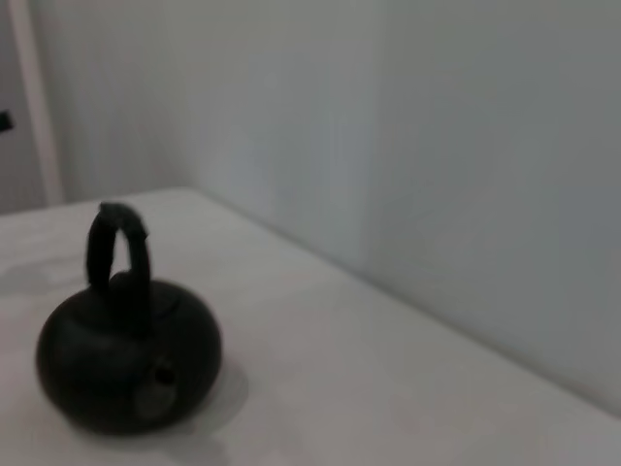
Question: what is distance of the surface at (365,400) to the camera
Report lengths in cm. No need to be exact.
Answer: 45cm.

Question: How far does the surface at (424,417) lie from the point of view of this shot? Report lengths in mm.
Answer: 430mm.

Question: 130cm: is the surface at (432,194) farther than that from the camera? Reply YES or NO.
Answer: NO.

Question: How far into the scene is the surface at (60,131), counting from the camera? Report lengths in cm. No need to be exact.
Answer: 122cm.

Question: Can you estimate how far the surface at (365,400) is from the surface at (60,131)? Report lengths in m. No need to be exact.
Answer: 1.02m.

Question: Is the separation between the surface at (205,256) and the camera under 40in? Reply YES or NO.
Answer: YES.

